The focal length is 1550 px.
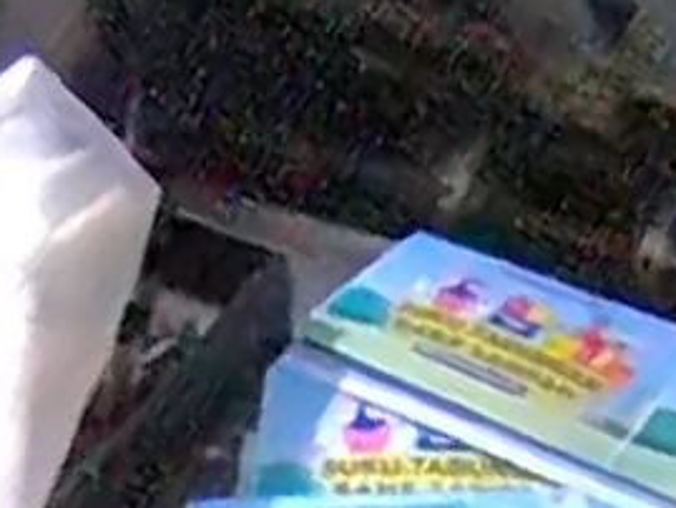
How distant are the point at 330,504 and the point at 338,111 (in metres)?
0.253

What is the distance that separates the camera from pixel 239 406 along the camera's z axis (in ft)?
2.158

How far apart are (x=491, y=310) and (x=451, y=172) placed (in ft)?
0.357

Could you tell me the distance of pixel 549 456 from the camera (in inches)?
24.33

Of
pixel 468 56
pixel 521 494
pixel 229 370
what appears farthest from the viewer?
pixel 468 56

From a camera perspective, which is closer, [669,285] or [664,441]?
[664,441]

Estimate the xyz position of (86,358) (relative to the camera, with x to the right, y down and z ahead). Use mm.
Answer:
(-91, 38, 578)

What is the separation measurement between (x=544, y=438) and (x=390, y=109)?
0.712 ft

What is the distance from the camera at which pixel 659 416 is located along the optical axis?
24.70 inches

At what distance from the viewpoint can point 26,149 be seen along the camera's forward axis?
611 millimetres

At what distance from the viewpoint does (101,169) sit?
0.628m

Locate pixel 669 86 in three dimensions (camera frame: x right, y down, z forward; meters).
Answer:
(0.150, -0.076, 0.696)

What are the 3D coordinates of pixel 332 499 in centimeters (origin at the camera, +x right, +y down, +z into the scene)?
(-0.2, 9.6, 61.2)

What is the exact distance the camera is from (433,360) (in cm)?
66.3

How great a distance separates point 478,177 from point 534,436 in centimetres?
18.3

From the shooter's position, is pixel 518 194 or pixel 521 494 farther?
pixel 518 194

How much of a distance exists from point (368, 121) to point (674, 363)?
0.710 ft

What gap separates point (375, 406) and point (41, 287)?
15.5cm

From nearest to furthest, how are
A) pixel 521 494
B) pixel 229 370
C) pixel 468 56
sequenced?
pixel 521 494 < pixel 229 370 < pixel 468 56

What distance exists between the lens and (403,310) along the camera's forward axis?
0.693 metres

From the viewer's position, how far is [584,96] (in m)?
0.722

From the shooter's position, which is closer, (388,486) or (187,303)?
(388,486)

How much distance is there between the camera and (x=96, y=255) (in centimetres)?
60.8
